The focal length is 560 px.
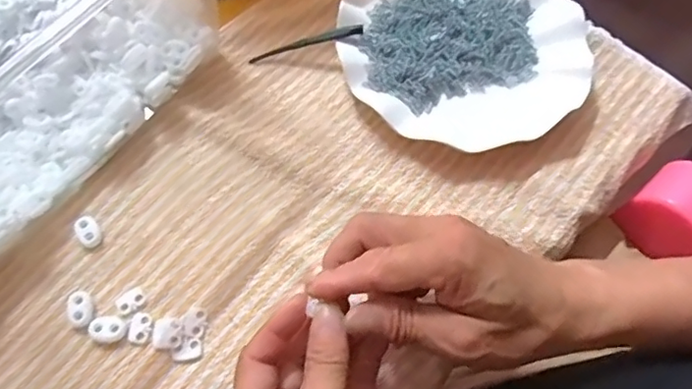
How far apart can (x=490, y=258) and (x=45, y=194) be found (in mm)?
284

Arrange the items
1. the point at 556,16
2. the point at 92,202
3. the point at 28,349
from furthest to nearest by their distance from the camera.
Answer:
1. the point at 556,16
2. the point at 92,202
3. the point at 28,349

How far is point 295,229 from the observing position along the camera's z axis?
37.9cm

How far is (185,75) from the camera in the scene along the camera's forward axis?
0.40m

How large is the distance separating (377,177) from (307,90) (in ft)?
0.29

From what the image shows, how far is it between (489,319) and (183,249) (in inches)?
8.07

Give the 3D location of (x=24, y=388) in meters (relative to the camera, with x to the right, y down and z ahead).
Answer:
(-0.197, 0.119, 0.340)

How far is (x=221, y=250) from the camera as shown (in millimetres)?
372

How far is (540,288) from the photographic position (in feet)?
0.92

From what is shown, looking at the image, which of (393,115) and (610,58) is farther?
(610,58)

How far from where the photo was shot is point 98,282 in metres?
0.36

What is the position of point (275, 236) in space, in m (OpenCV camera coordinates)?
(-0.047, 0.028, 0.377)

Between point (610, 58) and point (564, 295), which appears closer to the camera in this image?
point (564, 295)

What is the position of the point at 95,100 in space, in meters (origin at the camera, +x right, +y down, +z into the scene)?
(-0.174, -0.065, 0.388)

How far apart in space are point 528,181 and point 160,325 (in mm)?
264

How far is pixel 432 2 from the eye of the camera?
440 millimetres

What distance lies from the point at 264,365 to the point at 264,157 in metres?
0.15

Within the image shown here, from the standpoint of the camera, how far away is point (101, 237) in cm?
37.4

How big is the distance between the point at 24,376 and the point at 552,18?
44.7 centimetres

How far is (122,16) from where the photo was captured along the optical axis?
1.323 ft

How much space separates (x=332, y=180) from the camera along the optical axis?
39.4 centimetres

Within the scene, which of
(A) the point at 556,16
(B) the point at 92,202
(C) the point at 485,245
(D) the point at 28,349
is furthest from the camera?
(A) the point at 556,16

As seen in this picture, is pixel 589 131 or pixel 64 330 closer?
pixel 64 330
